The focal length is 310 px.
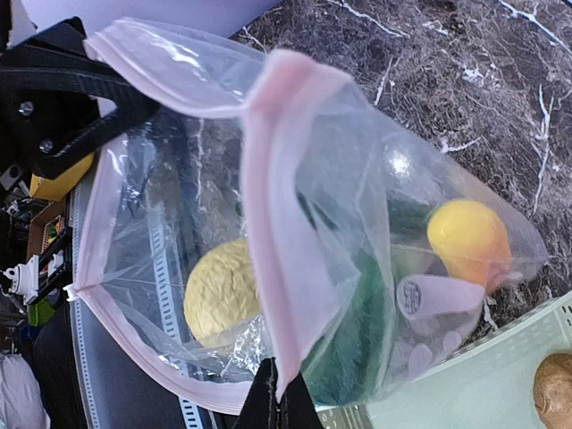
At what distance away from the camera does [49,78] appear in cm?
8.5

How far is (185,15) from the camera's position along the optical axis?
1.808ft

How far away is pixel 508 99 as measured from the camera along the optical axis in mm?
283

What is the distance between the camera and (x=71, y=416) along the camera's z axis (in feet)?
2.00

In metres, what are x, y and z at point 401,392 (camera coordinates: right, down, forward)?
(0.133, 0.190, 0.272)

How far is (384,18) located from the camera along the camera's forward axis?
15.77 inches

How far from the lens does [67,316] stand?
67.9 cm

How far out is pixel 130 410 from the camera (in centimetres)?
47.1

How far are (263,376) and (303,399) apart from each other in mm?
15

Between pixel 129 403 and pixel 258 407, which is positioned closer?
pixel 258 407

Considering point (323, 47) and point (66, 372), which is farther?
point (66, 372)

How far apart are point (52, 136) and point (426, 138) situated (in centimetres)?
36.2

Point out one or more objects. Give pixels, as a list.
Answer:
- zipper (267, 206)
- dark green vegetable (357, 339)

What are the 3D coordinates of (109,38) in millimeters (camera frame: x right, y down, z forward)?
(-56, -58, 79)

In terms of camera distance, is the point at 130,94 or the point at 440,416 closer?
the point at 130,94

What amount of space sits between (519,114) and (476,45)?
0.12 m

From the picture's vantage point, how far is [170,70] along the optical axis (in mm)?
77

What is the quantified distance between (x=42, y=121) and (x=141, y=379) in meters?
0.53
